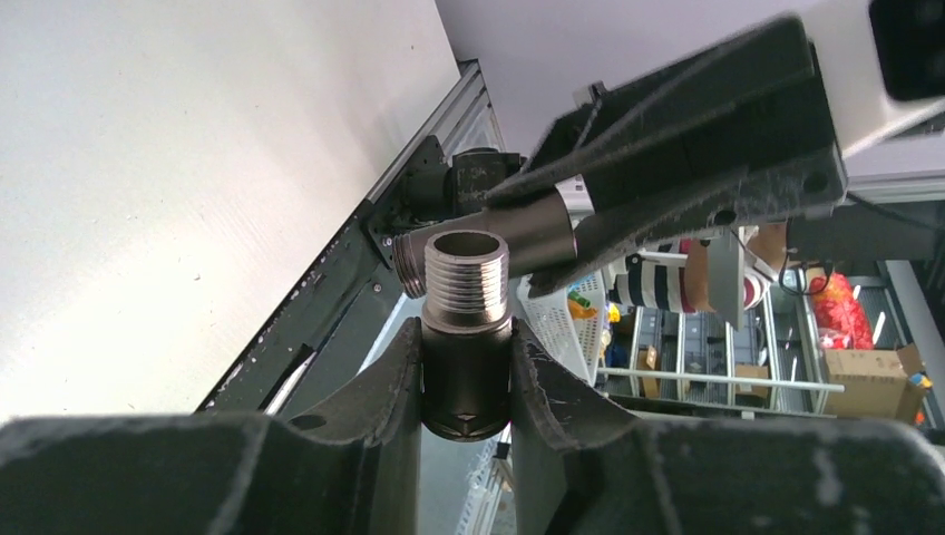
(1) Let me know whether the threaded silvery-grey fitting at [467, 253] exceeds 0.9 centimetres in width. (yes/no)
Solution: yes
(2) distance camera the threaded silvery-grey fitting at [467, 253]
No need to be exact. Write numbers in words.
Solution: twelve centimetres
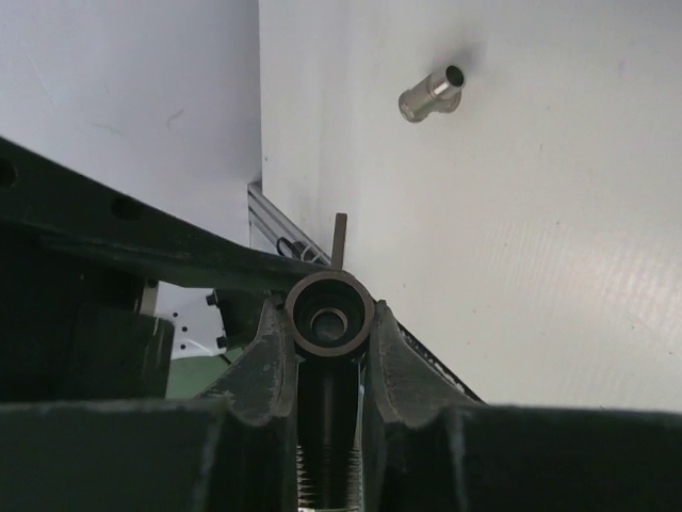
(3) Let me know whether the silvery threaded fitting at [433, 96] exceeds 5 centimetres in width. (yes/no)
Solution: no
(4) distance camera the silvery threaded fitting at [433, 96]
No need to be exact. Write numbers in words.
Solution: thirty-two centimetres
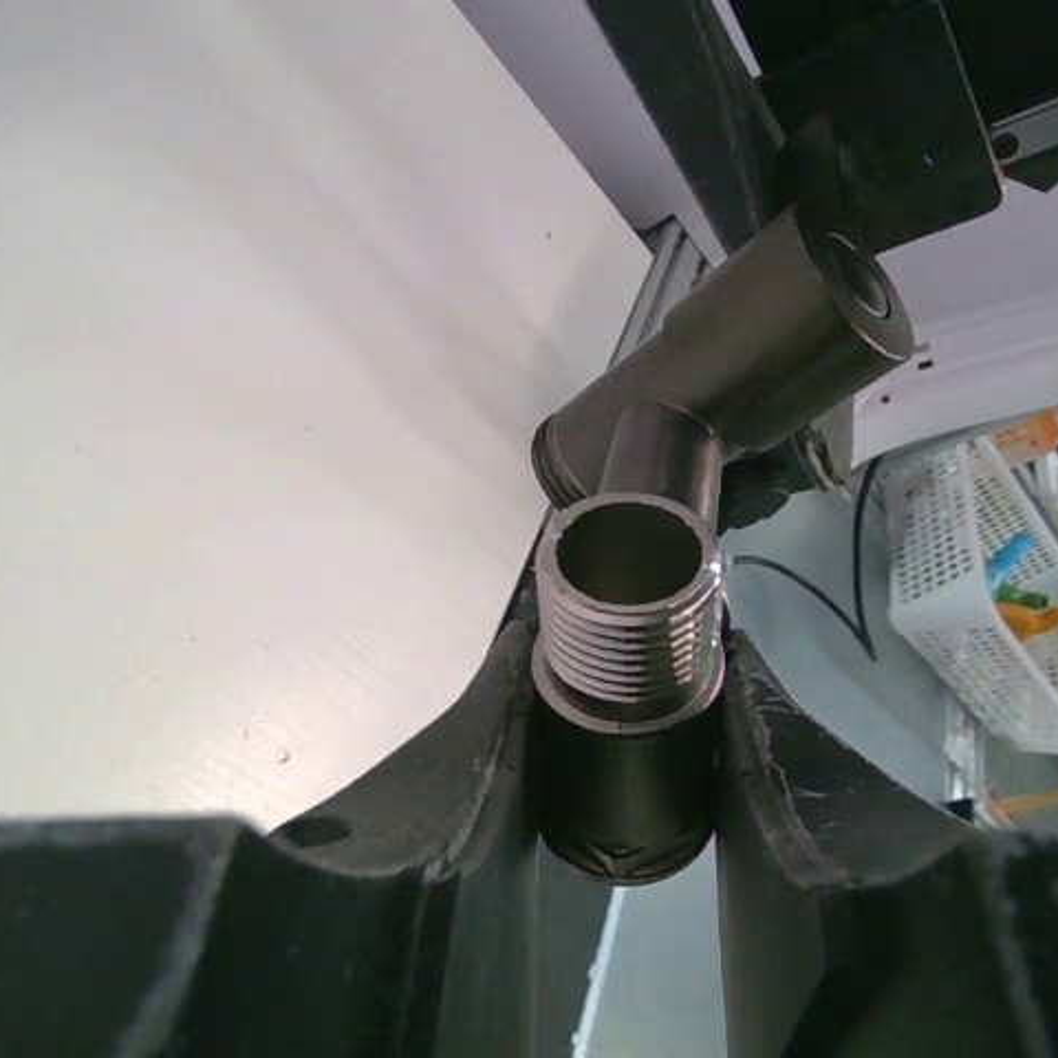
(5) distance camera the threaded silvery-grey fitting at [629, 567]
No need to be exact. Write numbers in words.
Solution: eleven centimetres
